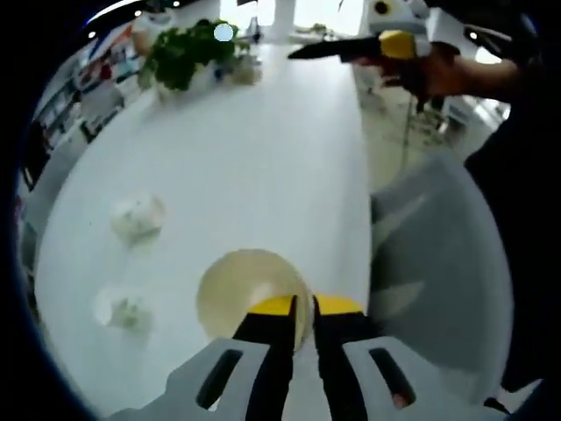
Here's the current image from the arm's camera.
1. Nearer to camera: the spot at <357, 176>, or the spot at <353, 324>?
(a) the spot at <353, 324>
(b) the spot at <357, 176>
a
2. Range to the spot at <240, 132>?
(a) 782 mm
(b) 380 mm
b
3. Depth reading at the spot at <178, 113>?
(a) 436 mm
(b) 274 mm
a
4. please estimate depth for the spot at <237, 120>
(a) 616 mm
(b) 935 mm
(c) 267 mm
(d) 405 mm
d
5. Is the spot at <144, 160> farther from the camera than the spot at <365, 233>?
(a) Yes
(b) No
a
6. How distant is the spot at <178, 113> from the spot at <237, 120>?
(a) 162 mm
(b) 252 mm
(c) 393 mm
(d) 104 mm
b
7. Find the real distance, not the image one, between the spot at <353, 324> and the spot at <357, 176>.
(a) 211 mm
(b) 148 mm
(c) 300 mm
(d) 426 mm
c
